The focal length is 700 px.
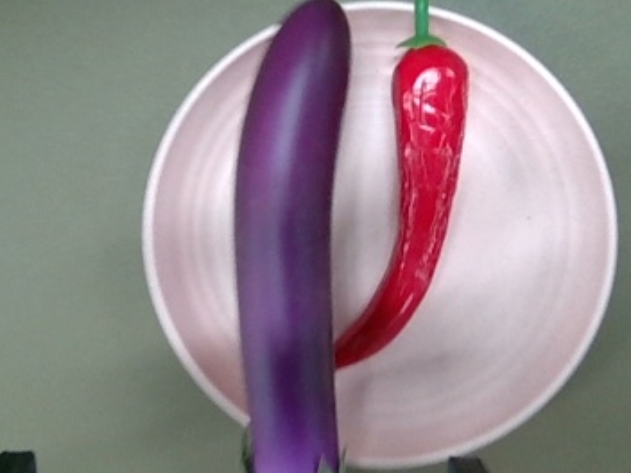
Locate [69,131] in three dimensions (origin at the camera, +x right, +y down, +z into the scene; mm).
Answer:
(-116, -50, 321)

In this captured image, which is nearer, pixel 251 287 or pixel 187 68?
pixel 251 287

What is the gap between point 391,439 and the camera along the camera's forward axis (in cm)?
31.1

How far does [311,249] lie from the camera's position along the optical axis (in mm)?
258

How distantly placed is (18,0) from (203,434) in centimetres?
22.3

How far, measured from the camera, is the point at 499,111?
0.294m

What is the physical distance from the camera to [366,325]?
30.6 cm

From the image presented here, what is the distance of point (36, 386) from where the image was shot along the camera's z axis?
13.36 inches

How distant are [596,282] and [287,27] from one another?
16.3 centimetres

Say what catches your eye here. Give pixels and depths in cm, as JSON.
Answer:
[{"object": "eggplant", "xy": [287, 235], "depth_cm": 25.4}]

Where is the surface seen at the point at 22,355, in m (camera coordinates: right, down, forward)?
(-0.144, 0.058, 0.338)

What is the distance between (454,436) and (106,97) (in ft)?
0.717

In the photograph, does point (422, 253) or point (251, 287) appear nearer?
point (251, 287)

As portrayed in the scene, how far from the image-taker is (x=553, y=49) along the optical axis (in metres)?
0.300

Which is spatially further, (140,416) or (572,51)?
(140,416)

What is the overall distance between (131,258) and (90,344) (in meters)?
0.048

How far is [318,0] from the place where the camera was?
10.87 inches

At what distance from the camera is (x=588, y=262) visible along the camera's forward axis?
293mm
